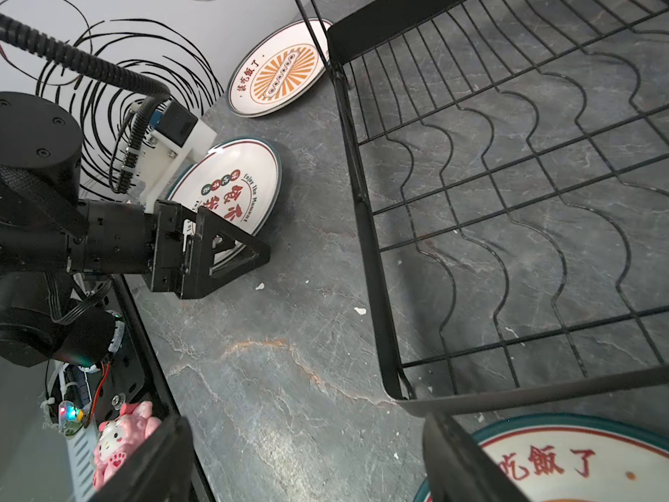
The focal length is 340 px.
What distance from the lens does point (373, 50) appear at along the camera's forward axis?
46.9 centimetres

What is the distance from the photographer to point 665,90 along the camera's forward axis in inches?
10.85

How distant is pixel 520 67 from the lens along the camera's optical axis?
1.124 feet

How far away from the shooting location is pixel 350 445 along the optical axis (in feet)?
0.858

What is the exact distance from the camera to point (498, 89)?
0.341 m

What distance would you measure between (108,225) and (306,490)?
0.787ft

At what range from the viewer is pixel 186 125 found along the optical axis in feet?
0.918

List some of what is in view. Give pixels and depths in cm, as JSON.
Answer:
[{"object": "sunburst plate", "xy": [648, 464], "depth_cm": 20.0}]

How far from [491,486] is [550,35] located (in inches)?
16.02

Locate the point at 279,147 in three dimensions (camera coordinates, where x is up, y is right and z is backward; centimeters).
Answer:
(13.3, -7.8, -45.9)

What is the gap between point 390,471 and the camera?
24.5cm

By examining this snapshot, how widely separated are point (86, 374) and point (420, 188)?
42.4cm

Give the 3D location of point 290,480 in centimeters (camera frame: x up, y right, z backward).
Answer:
(-16.4, -3.5, -26.6)

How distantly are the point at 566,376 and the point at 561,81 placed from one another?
23.6 cm

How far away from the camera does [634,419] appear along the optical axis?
0.216m

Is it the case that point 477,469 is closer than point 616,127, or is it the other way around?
point 477,469

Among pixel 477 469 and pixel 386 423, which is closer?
pixel 477 469
